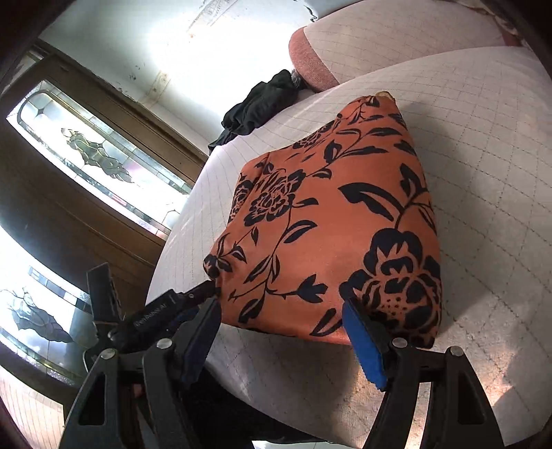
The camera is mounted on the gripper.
Q1. Find the distance between the surface at [265, 376] and the camera.
A1. I'd estimate 0.177 m.

Q2. Would the surface at [423, 102] be farther from the viewpoint than the surface at [205, 348]? Reply YES or NO.
A2. YES

Q3. Depth of the surface at [105, 187] from the viewer?
A3. Somewhere near 0.719 m.

Q4. If I'm looking through this camera, how far away is the surface at [314, 106]?
A4. 0.434 m.

Q5. Quick one: the surface at [229, 181] or the surface at [148, 267], which is farther out from the camera?
A5. The farther one is the surface at [148, 267].

